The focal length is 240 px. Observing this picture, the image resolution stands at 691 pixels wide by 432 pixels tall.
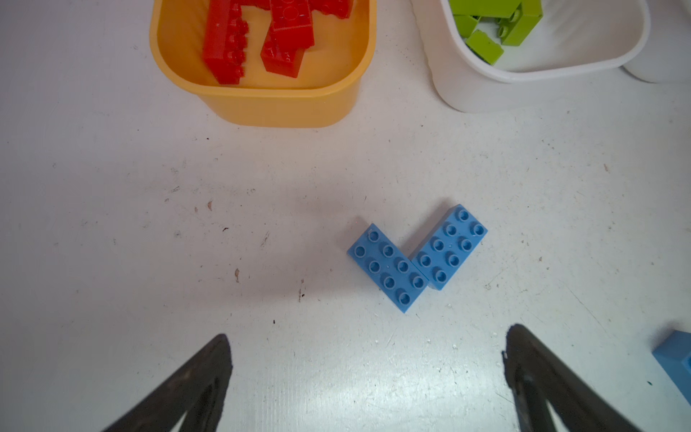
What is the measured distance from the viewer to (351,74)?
17.1cm

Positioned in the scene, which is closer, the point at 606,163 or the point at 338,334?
the point at 338,334

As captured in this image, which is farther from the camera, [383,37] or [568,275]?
[383,37]

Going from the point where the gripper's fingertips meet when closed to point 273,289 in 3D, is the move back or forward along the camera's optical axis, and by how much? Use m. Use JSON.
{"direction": "forward", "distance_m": 0.112}

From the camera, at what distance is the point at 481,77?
185 millimetres

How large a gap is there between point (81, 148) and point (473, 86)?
13.94 inches

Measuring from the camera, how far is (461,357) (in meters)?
0.200

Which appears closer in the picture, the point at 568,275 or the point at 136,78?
the point at 568,275

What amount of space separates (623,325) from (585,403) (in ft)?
0.819

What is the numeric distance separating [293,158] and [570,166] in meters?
0.268

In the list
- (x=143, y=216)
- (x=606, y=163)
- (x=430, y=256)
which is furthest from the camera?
(x=606, y=163)

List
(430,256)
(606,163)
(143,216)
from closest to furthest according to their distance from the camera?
(430,256)
(143,216)
(606,163)

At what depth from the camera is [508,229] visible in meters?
0.222

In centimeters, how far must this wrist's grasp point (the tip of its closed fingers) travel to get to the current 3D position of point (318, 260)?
12.1

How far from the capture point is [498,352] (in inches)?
7.96

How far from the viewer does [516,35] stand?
0.797ft

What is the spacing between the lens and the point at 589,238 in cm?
22.2

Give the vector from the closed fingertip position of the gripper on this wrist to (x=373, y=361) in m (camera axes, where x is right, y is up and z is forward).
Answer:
(0.022, -0.063, 0.104)

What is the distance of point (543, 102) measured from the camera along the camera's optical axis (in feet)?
0.795

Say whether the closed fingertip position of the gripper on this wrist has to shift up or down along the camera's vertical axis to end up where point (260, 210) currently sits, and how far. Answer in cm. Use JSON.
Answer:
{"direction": "up", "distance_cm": 5.2}

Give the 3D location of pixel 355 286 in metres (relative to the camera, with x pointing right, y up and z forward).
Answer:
(0.007, -0.060, 0.208)

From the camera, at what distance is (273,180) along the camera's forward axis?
0.735ft

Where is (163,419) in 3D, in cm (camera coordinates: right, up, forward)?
(-4.9, -5.1, 6.4)

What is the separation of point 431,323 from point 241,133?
0.236m

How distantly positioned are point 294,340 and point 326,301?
0.038 meters

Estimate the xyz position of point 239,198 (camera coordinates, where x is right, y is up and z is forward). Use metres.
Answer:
(-0.098, 0.011, 0.220)

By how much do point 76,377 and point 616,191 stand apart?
49.4cm
